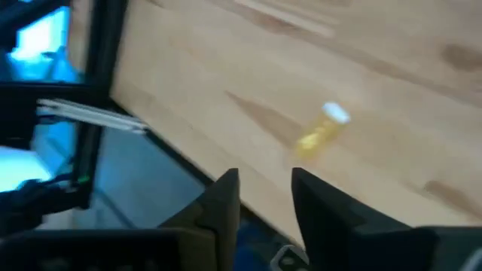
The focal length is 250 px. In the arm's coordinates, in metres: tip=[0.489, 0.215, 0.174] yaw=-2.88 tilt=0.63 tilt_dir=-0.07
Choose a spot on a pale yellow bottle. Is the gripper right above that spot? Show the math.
Pale yellow bottle: pixel (334, 117)
Where the gripper would land: (351, 131)
Offset right in the picture ~ -0.017 m
Offset up in the picture ~ 0.013 m
Picture right, in the arm's axes = (cos(yaw), sin(yaw)) = (cos(-2.88), sin(-2.88)) = (-0.966, -0.259)
Picture up, in the arm's axes = (-sin(yaw), cos(yaw)) = (0.259, -0.966)
Move = offset right * picture right + offset up * picture up = -0.017 * (-0.966, -0.259) + 0.013 * (0.259, -0.966) = (0.020, -0.008) m
Target = tip + move = (0.489, 0.215) + (0.020, -0.008) = (0.509, 0.207) m
Length of the move = sqrt(0.020**2 + (-0.008)**2) = 0.022 m
Lined up (within 0.02 m)? 0.022 >= 0.02, so no
